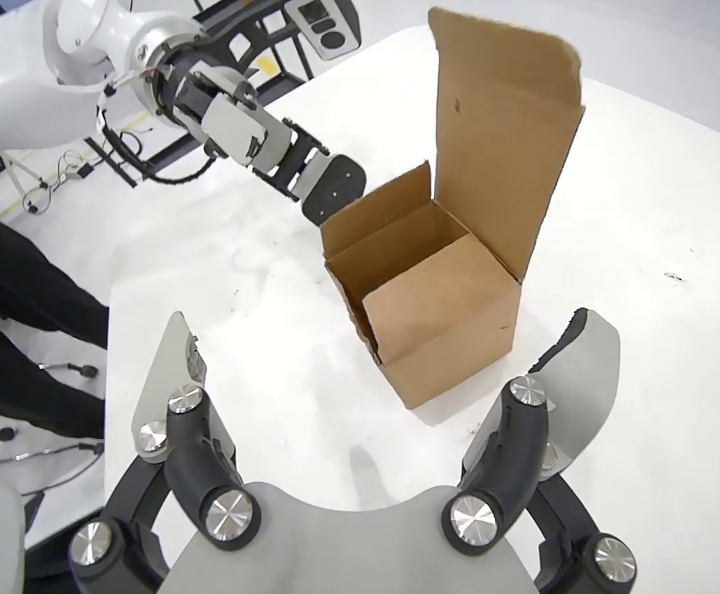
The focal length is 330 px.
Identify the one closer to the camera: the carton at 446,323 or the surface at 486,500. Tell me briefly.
The surface at 486,500 is closest.
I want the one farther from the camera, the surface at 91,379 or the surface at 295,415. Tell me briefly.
My answer is the surface at 91,379.
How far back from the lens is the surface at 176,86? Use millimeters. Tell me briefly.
Maybe 227 mm.
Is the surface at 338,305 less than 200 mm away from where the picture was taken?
nope
